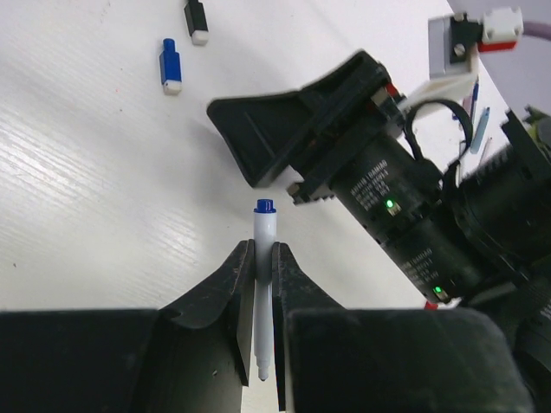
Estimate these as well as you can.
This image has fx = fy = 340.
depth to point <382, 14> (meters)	0.43
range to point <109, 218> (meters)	0.24
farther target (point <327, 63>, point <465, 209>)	point <327, 63>
